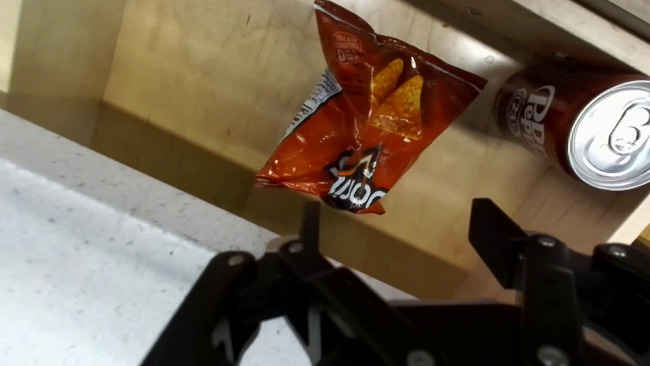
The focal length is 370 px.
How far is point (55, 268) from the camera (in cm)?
16.8
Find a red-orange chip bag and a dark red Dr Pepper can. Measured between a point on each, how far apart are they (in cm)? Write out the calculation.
Red-orange chip bag: at (365, 122), depth ≈ 22.5 cm
Dark red Dr Pepper can: at (538, 112), depth ≈ 20.8 cm
Gap in the image plane ≈ 9.5 cm
Depth gap = 22.5 − 20.8 = 1.7 cm
Straight-line distance = √(gap in the image plane² + depth gap²) = √(9.5² + 1.7²) = 9.7 cm
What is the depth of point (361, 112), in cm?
22.5
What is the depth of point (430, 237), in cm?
31.8
